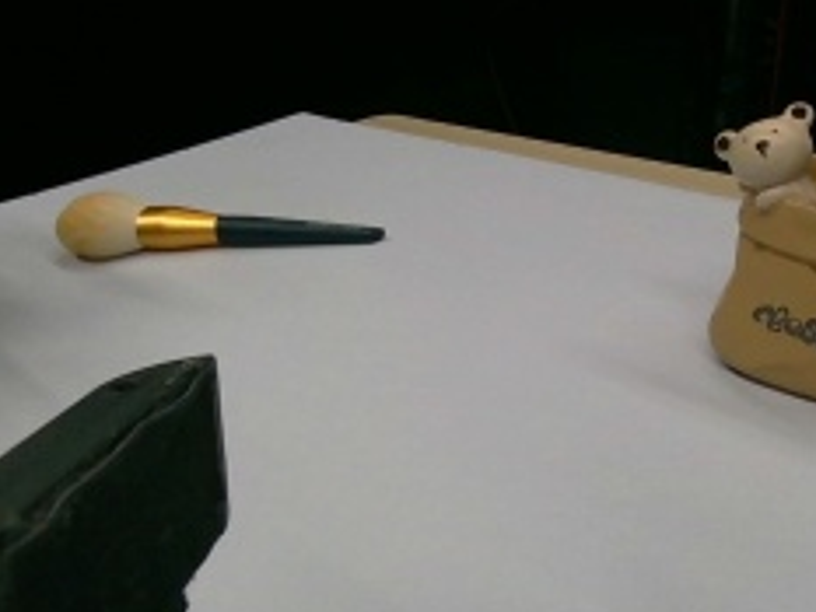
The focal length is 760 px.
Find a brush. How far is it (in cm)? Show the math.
Position in the image: (110, 229)
Opposite edges: (57, 225), (358, 225)
Size in pixels = 358 - 57 = 301 px
Physical size: about 17.0 cm
Distance from the camera = focal length * physical size / size in pixels = 760 * 17.0 / 301 = 42.9 cm
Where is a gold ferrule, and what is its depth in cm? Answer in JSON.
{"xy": [173, 229], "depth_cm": 44.3}
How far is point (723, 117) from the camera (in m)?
1.76
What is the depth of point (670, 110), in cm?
146.9
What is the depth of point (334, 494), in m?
0.26
